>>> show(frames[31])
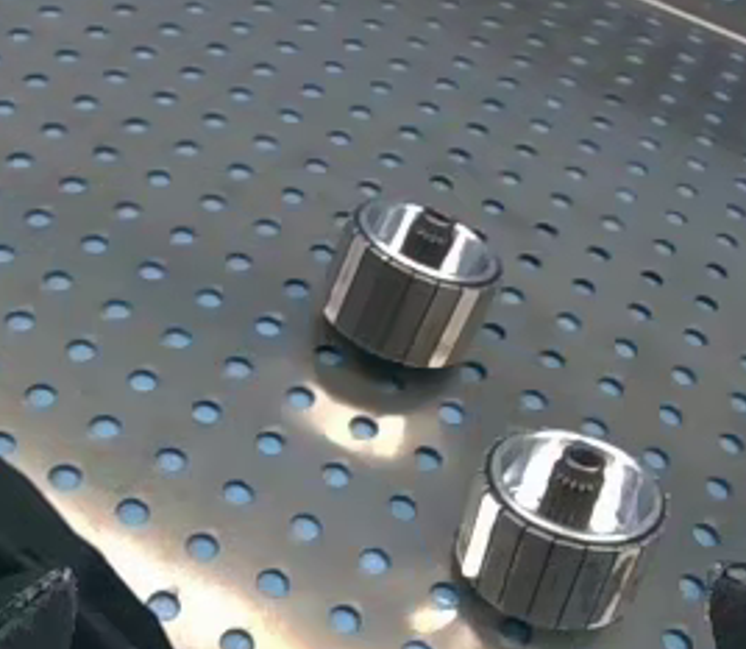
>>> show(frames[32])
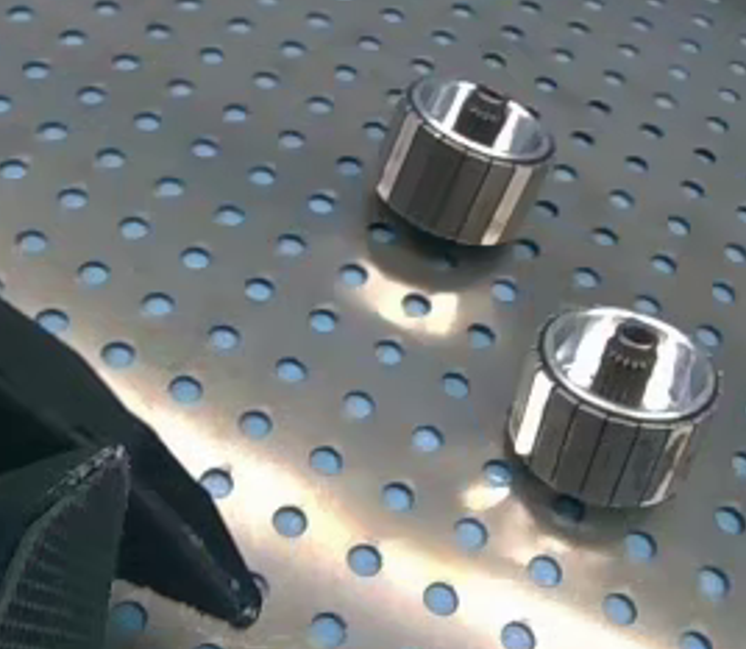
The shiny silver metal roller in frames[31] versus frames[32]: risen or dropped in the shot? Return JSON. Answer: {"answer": "dropped"}
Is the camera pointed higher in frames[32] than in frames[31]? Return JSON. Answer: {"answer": "no"}
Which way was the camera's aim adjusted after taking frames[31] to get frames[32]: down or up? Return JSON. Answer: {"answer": "down"}
